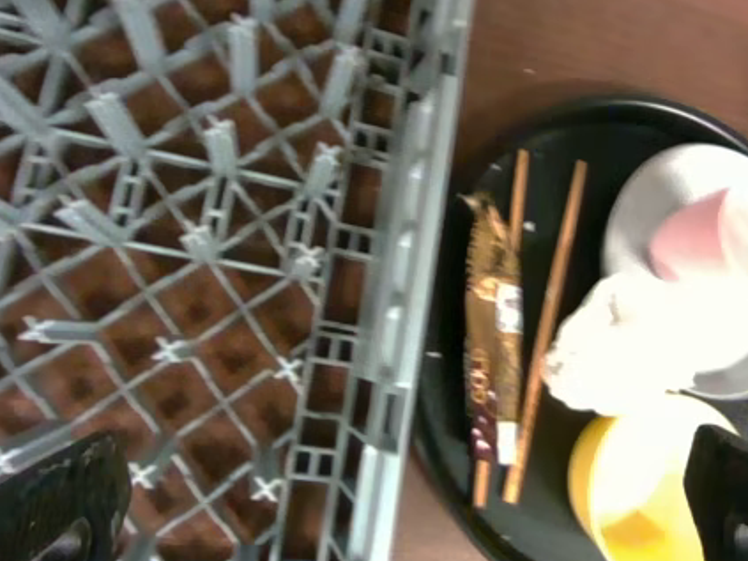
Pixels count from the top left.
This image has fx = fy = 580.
> What's the horizontal offset of the pink cup from the tool tip in this view in m?
0.204 m to the right
> Please estimate how far the pink cup lies ahead of the gripper tips along its pointing axis. I need it in m.
Approximately 0.247 m
